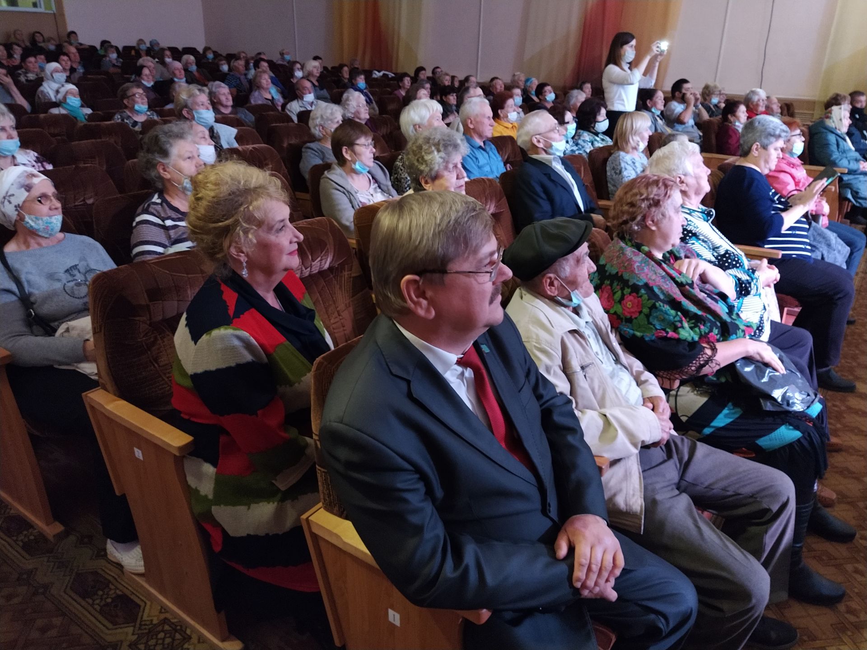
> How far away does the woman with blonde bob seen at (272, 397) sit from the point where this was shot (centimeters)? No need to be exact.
206
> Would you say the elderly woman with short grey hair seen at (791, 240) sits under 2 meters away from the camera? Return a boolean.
False
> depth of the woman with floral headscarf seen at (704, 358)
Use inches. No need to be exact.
98
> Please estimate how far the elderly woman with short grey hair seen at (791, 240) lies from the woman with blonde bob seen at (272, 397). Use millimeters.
2530
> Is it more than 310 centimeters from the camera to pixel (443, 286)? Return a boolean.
False
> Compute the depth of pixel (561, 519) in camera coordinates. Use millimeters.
1947
